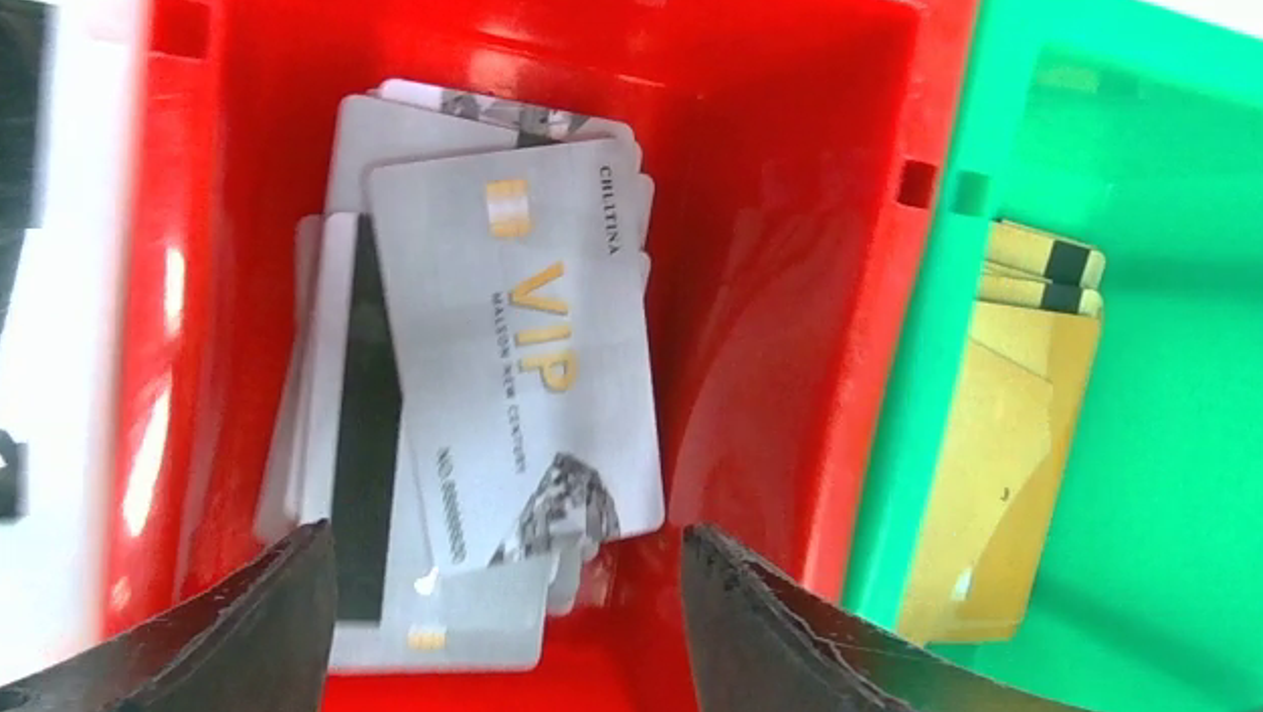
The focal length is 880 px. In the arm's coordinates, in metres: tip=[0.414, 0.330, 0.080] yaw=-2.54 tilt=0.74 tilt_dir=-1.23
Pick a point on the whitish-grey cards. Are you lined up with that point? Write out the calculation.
Whitish-grey cards: at (520, 359)
Going straight down, the gripper lands at: (465, 487)
Error right in the image ≈ 0.012 m
Error up in the image ≈ 0.027 m
Image right, in the arm's axes = (cos(yaw), sin(yaw)) = (cos(-2.54), sin(-2.54)) = (-0.824, -0.566)
Image up, in the arm's axes = (-sin(yaw), cos(yaw)) = (0.566, -0.824)
Move = error right * image right + error up * image up = 0.012 * (-0.824, -0.566) + 0.027 * (0.566, -0.824) = (0.005, -0.029) m
Goal = tip + move = (0.414, 0.330) + (0.005, -0.029) = (0.419, 0.301) m
Length of the move = sqrt(0.005^2 + (-0.029)^2) = 0.029 m
Lined up (within 0.02 m)? 0.029 >= 0.02, so no
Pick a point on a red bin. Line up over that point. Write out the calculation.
Red bin: at (817, 257)
Going straight down, the gripper lands at: (465, 487)
Error right in the image ≈ 0.057 m
Error up in the image ≈ 0.047 m
Image right, in the arm's axes = (cos(yaw), sin(yaw)) = (cos(-2.54), sin(-2.54)) = (-0.824, -0.566)
Image up, in the arm's axes = (-sin(yaw), cos(yaw)) = (0.566, -0.824)
Move = error right * image right + error up * image up = 0.057 * (-0.824, -0.566) + 0.047 * (0.566, -0.824) = (-0.020, -0.071) m
Goal = tip + move = (0.414, 0.330) + (-0.020, -0.071) = (0.394, 0.259) m
Length of the move = sqrt((-0.020)^2 + (-0.071)^2) = 0.074 m
Lined up already (within 0.02 m)? 0.074 >= 0.02, so no
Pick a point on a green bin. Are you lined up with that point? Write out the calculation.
Green bin: at (1201, 359)
Going straight down, the gripper lands at: (465, 487)
Error right in the image ≈ 0.177 m
Error up in the image ≈ 0.025 m
Image right, in the arm's axes = (cos(yaw), sin(yaw)) = (cos(-2.54), sin(-2.54)) = (-0.824, -0.566)
Image up, in the arm's axes = (-sin(yaw), cos(yaw)) = (0.566, -0.824)
Move = error right * image right + error up * image up = 0.177 * (-0.824, -0.566) + 0.025 * (0.566, -0.824) = (-0.132, -0.121) m
Goal = tip + move = (0.414, 0.330) + (-0.132, -0.121) = (0.282, 0.209) m
Length of the move = sqrt((-0.132)^2 + (-0.121)^2) = 0.179 m
Lined up (within 0.02 m)? 0.179 >= 0.02, so no
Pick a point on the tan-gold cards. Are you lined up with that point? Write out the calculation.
Tan-gold cards: at (997, 462)
Going straight down, the gripper lands at: (465, 487)
Error right in the image ≈ 0.146 m
Error up in the image ≈ -0.004 m
Image right, in the arm's axes = (cos(yaw), sin(yaw)) = (cos(-2.54), sin(-2.54)) = (-0.824, -0.566)
Image up, in the arm's axes = (-sin(yaw), cos(yaw)) = (0.566, -0.824)
Move = error right * image right + error up * image up = 0.146 * (-0.824, -0.566) + (-0.004) * (0.566, -0.824) = (-0.123, -0.079) m
Goal = tip + move = (0.414, 0.330) + (-0.123, -0.079) = (0.291, 0.251) m
Length of the move = sqrt((-0.123)^2 + (-0.079)^2) = 0.146 m
Lined up (within 0.02 m)? 0.146 >= 0.02, so no
